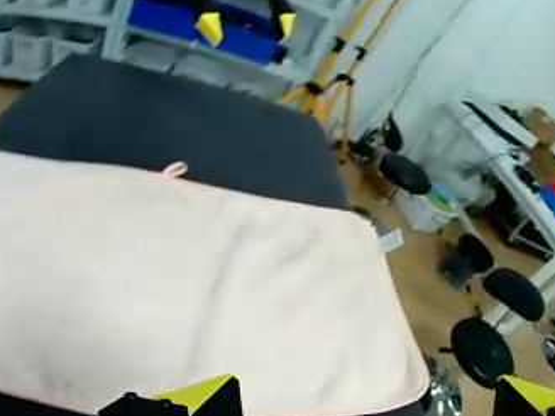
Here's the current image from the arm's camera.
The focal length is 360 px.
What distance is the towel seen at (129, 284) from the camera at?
Close to 14.4 in.
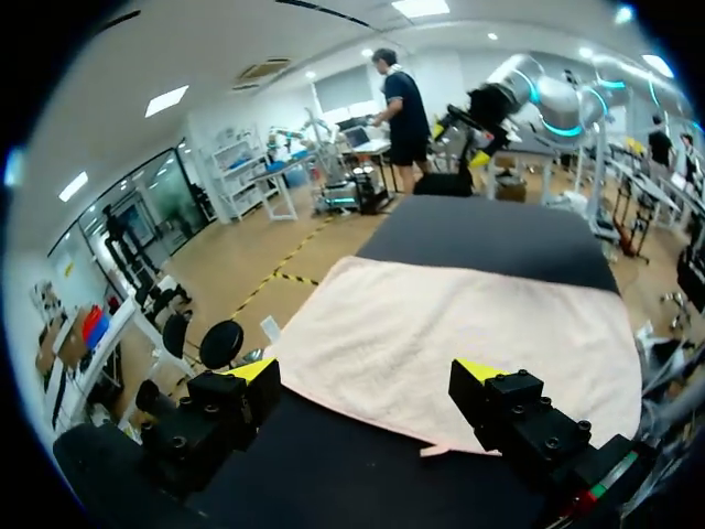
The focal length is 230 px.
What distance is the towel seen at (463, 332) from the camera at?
Close to 13.6 in.
